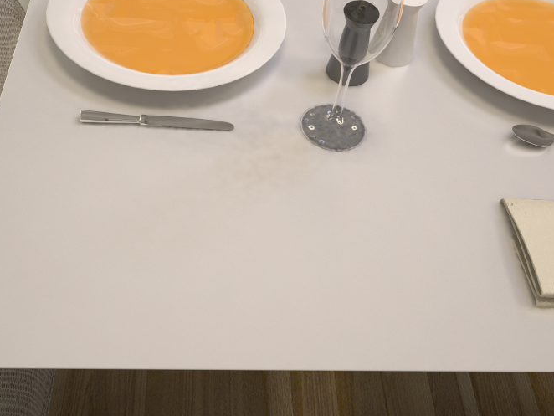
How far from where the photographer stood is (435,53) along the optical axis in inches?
41.2

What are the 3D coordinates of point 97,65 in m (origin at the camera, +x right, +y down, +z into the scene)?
(-0.22, -0.17, 0.90)

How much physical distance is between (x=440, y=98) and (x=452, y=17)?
152mm

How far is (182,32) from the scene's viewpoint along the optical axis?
981 millimetres

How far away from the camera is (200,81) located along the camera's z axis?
2.96ft

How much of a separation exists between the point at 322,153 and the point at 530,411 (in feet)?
3.09

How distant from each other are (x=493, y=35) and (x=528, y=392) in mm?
850

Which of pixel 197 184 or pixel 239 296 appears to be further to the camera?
pixel 197 184

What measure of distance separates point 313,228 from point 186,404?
784 millimetres

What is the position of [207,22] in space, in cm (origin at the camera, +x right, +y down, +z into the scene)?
(-10, -26, 100)

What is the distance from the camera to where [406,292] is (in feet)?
2.56

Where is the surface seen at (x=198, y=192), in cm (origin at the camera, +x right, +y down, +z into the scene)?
(-9, -2, 83)

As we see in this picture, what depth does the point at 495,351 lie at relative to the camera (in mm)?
750

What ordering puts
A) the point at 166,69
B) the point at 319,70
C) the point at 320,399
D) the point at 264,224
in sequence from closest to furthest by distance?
the point at 264,224 → the point at 166,69 → the point at 319,70 → the point at 320,399

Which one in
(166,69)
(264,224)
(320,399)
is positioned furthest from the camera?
(320,399)

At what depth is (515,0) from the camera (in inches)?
44.4

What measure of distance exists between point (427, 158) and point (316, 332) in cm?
29

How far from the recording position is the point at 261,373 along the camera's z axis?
154 cm

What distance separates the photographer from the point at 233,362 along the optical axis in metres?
0.71

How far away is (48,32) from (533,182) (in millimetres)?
657

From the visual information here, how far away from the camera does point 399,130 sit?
0.94m

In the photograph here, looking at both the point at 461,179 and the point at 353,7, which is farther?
the point at 461,179

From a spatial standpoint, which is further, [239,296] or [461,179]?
[461,179]
